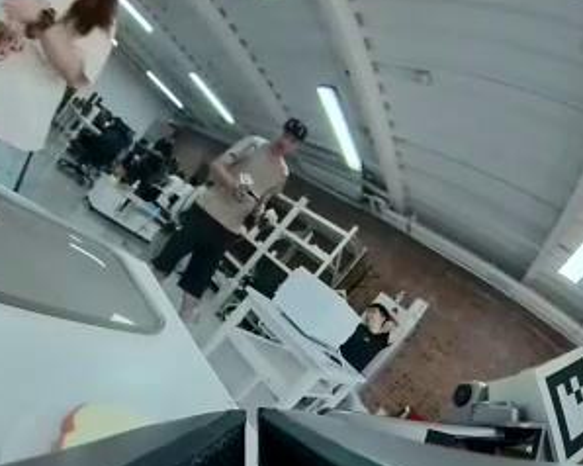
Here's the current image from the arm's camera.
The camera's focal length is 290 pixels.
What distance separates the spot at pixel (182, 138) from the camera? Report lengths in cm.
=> Approx. 559.8 cm.
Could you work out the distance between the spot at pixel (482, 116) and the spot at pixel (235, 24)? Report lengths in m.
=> Approx. 2.975 m.
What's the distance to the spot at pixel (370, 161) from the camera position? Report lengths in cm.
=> Approx. 398.4 cm.
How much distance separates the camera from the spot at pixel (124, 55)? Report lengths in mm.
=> Approx. 4636 mm.
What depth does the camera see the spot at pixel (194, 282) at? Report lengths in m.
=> Approx. 2.142 m.
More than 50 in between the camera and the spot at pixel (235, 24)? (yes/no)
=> Yes.
